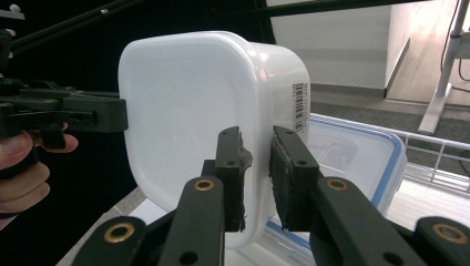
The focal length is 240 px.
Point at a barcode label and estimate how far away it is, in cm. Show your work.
Location: (299, 88)
Opposite edges: (300, 83), (300, 131)
Apparent size = 131 - 83 = 48 px
Real size ~ 2.8 cm
Depth = focal length * real size / apparent size = 240 * 2.8 / 48 = 14.0 cm
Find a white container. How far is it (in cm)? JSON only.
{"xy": [206, 81], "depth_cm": 12.6}
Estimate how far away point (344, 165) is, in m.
0.187
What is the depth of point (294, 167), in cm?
7.3
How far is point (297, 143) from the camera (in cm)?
8.9
